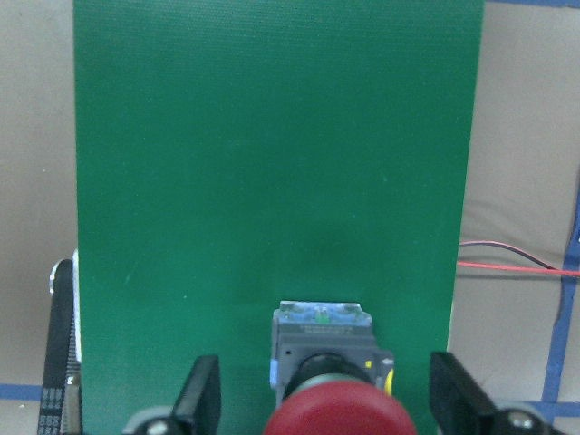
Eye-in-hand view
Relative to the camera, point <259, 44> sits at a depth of 15.4 cm.
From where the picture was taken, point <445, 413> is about 13.5 cm away.
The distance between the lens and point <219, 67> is 15.4 cm.
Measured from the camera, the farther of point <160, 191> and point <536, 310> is point <536, 310>.
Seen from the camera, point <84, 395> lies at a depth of 17.1 cm.
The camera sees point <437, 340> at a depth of 17.1 cm.
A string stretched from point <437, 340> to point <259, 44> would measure 13.4 cm.
